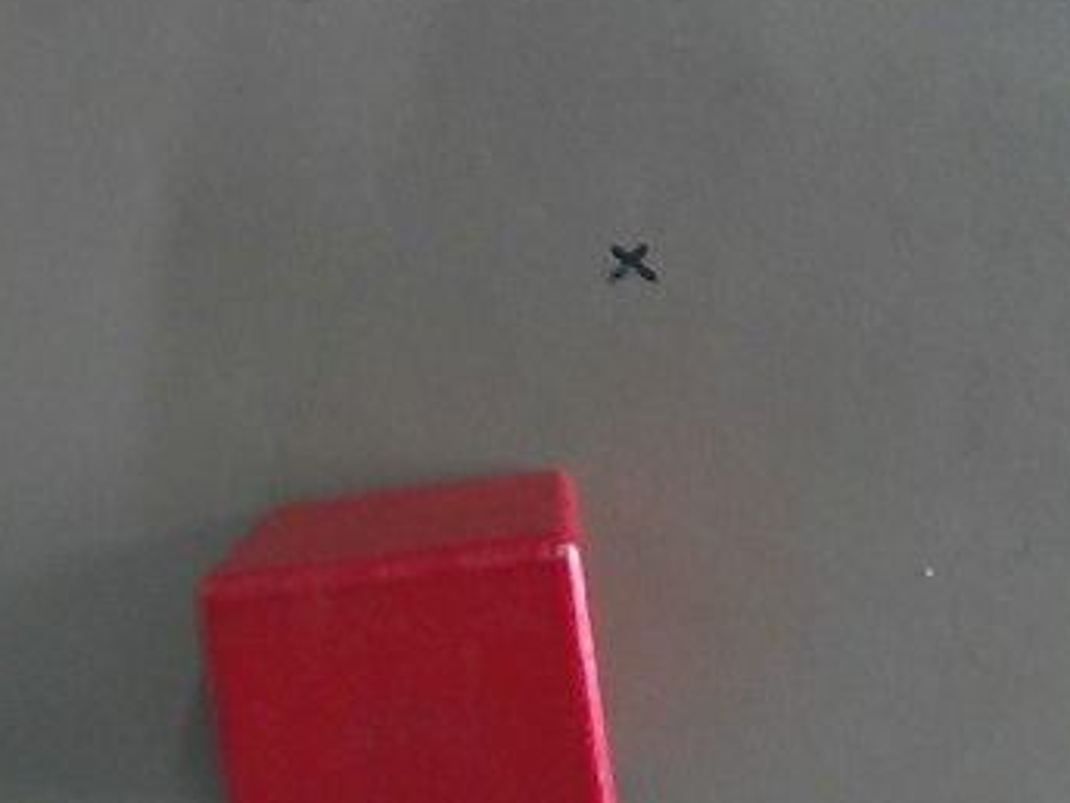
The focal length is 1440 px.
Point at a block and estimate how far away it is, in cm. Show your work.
Pixel: (402, 673)
Opposite edges: (219, 739), (598, 688)
Size in pixels = √((598 - 219)² + (739 - 688)²) = 382 px
True size ≈ 4.8 cm
Distance = focal length · true size / size in pixels = 1440 · 4.8 / 382 = 18.1 cm
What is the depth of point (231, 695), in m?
0.18
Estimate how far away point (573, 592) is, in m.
0.18
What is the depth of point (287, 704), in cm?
18.2
